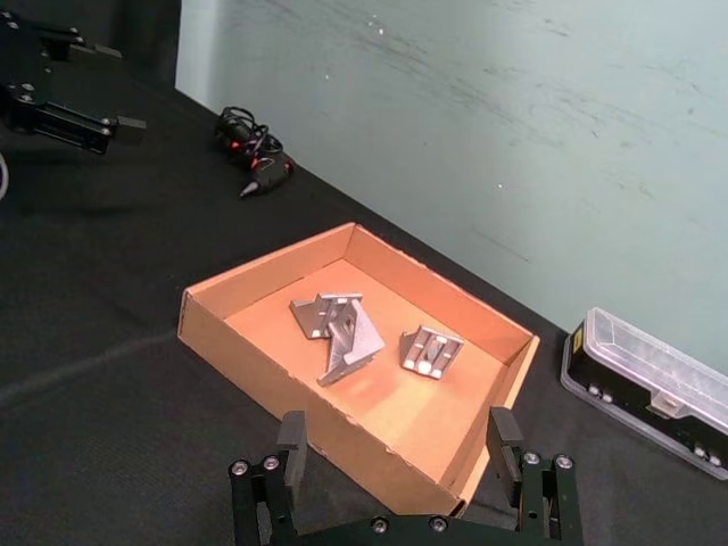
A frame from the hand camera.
Between the surface at (x=486, y=76) and the surface at (x=372, y=473), the distance is 26 inches.
Seen from the camera, the surface at (x=547, y=347) lies at a depth of 18 inches.
The surface at (x=379, y=151) and the surface at (x=600, y=164) differ in depth, and the closer of them is the surface at (x=600, y=164).
